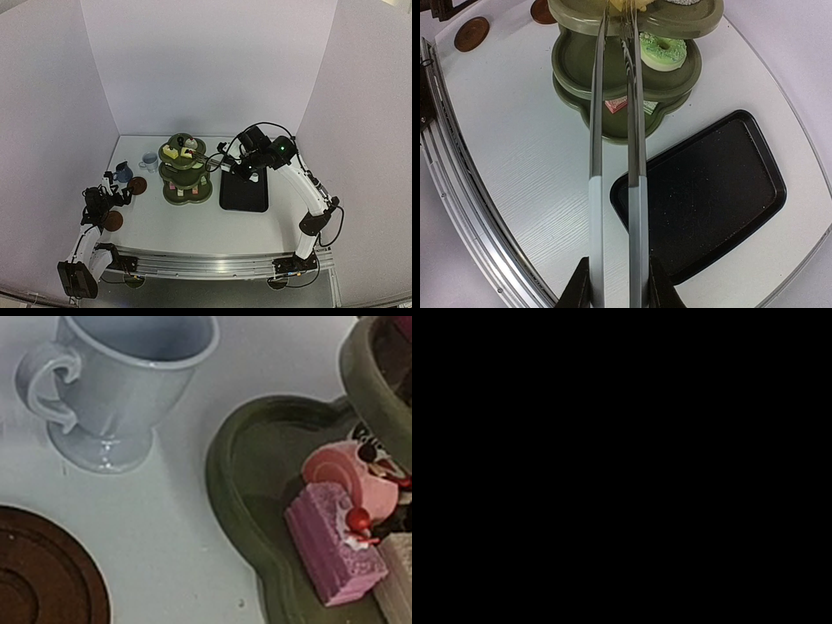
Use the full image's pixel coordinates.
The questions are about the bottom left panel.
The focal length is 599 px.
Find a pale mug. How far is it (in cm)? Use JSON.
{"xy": [120, 362], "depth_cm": 27.7}
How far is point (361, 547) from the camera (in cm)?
32.2
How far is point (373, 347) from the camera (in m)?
0.272
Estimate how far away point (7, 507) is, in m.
0.300
